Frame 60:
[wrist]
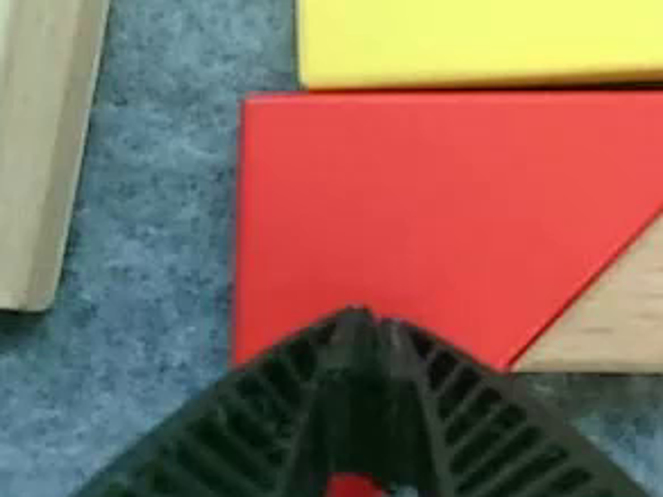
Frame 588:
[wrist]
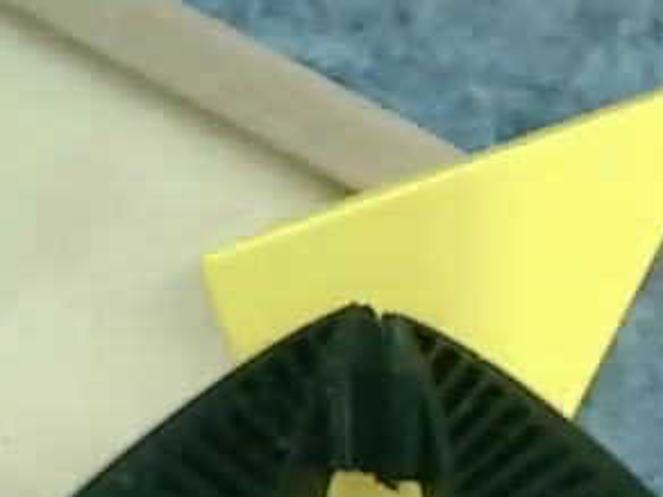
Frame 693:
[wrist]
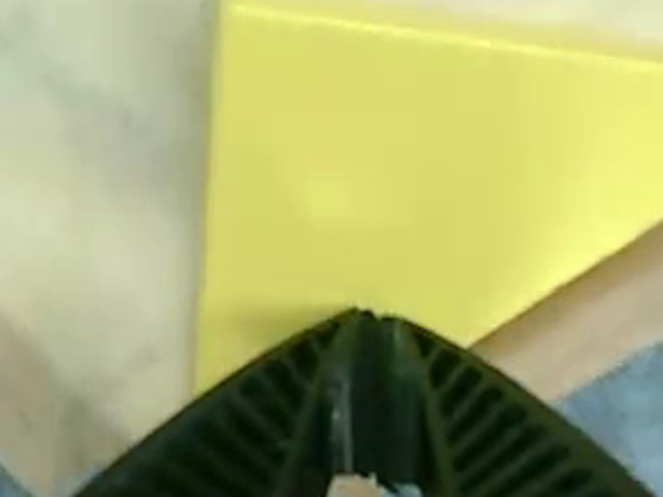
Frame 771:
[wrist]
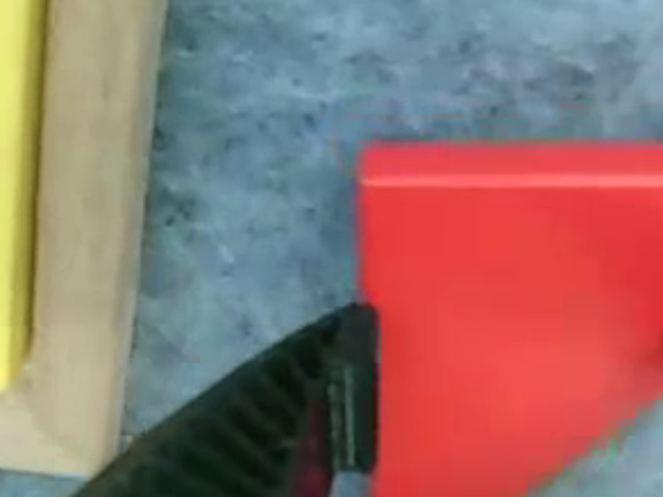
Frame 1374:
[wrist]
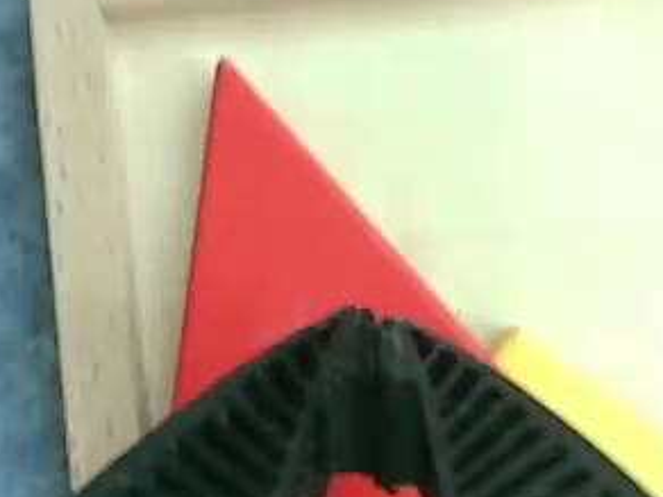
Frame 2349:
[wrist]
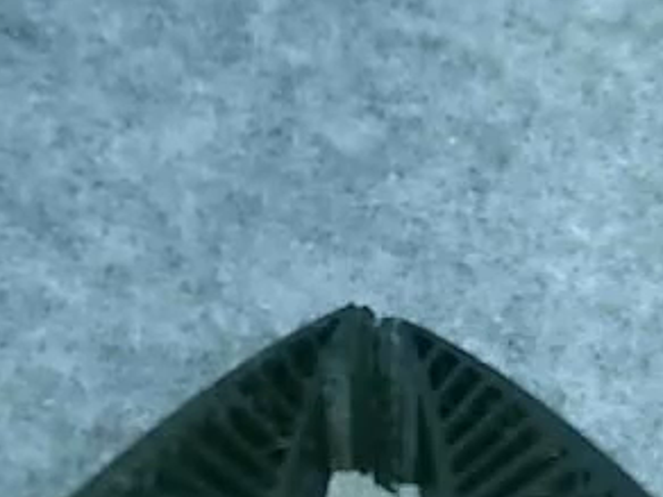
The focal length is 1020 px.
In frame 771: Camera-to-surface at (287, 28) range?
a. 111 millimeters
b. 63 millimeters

a.

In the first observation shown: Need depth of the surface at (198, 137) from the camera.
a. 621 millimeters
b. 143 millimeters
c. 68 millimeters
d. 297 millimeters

b.

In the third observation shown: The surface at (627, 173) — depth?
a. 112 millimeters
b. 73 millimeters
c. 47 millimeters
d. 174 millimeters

a.

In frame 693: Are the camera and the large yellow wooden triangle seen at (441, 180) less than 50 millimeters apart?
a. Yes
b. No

b.

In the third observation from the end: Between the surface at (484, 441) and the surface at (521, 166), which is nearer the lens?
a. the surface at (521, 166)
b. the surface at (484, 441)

a.

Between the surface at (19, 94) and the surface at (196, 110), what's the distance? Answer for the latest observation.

21 millimeters

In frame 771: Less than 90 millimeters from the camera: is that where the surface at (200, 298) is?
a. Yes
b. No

b.

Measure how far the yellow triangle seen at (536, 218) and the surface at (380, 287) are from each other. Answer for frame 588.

21 millimeters

